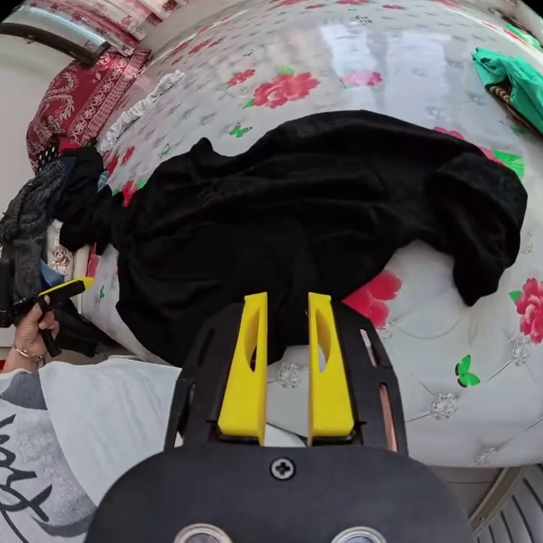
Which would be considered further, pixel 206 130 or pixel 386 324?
pixel 206 130

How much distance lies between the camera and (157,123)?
569 mm

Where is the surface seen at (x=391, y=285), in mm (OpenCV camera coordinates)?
(133, 13, 218)

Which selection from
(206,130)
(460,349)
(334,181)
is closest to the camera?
(460,349)

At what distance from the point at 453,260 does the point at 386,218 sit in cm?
9.3

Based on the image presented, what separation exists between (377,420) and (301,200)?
0.822ft

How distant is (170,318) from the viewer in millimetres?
303

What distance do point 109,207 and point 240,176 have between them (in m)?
0.411

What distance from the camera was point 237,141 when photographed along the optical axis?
0.368 m

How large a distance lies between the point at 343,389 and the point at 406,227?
201 mm

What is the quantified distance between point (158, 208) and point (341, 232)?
1.174ft

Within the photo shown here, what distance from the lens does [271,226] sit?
0.918ft

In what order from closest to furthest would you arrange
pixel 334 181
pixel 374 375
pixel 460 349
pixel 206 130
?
pixel 374 375
pixel 460 349
pixel 334 181
pixel 206 130

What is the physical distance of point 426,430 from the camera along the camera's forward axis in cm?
15.6

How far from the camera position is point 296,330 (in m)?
0.239

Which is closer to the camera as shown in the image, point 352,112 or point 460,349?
point 460,349

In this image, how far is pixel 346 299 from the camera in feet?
0.775

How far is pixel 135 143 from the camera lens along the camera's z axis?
24.12 inches

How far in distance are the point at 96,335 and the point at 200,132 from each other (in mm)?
782

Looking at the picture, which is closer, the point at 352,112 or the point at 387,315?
the point at 387,315

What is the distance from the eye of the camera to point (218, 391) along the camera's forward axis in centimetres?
6.5

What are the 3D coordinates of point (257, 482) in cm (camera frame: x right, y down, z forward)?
(-0.4, 4.9, 3.5)

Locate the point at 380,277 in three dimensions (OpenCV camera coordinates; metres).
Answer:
(0.122, 0.004, 0.225)
